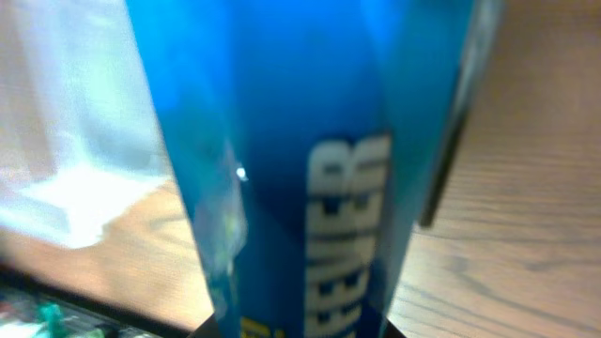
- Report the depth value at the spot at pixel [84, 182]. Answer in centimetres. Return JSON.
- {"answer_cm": 35.4}
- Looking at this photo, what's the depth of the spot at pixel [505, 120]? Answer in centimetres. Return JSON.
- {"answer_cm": 19.8}
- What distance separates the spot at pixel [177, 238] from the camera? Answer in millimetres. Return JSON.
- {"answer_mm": 339}
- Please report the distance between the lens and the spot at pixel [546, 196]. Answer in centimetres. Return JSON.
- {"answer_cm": 20.7}
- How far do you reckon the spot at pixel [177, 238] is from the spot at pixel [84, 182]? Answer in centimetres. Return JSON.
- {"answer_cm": 13.2}
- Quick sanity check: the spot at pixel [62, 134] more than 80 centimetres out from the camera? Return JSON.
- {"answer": false}
